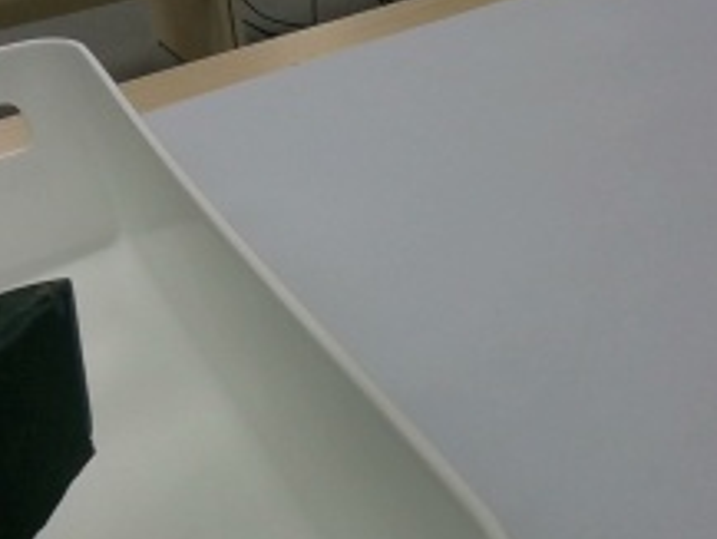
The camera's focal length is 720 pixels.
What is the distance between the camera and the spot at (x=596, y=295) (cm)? 29.4 centimetres
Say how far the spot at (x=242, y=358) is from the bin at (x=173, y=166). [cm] 6.1 centimetres
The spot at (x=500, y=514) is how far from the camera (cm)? 22.0 centimetres
